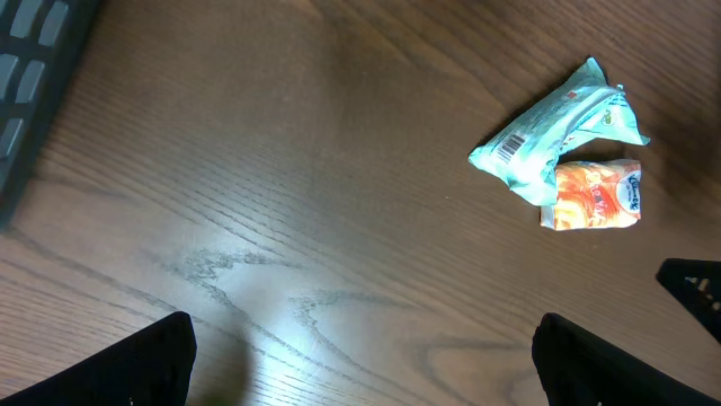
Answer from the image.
Input: What's the depth of the orange packet at pixel (599, 186) in this frame?
Output: Close to 11.4 in.
Input: What's the depth of the striped barcode at pixel (514, 141) in this frame?
Output: Close to 11.0 in.
Input: What's the depth of the green packet at pixel (584, 113) in this frame?
Output: Close to 10.3 in.
Input: Looking at the image, does the orange packet at pixel (599, 186) sit to the right of the end effector?
Output: yep
Input: Left or right: which way must the jaws travel to line up with the green packet at pixel (584, 113)?
Output: Right, as far as I can tell.
Input: Identify whether the striped barcode at pixel (514, 141) is left or right of the gripper in the image.
Output: Hmm, right.
